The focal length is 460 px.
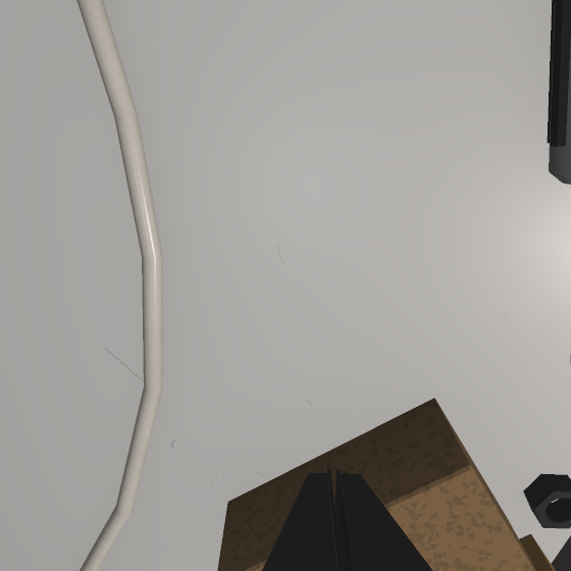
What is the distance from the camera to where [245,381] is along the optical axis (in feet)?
0.498

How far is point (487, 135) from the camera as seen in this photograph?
126mm

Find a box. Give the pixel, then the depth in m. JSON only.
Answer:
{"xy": [409, 487], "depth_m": 0.128}

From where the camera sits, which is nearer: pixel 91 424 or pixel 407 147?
pixel 407 147

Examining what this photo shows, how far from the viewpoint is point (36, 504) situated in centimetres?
16.9

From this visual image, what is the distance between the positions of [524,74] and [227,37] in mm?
77

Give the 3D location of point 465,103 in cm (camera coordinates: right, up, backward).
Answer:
(4.8, 4.8, -12.3)

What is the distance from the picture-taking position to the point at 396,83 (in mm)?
121

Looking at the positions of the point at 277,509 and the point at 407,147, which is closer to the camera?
the point at 407,147

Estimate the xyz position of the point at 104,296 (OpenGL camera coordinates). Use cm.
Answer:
(-5.5, -0.3, -14.2)

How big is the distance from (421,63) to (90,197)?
0.317ft

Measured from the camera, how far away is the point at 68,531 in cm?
17.4

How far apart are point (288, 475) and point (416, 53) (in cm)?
13.6

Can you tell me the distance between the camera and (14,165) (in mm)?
129

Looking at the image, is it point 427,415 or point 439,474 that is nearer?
point 439,474

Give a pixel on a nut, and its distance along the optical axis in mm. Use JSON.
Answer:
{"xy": [548, 492], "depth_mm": 157}

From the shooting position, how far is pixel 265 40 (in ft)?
0.387

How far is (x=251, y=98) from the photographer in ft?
0.402

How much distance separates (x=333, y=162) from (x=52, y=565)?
183 mm
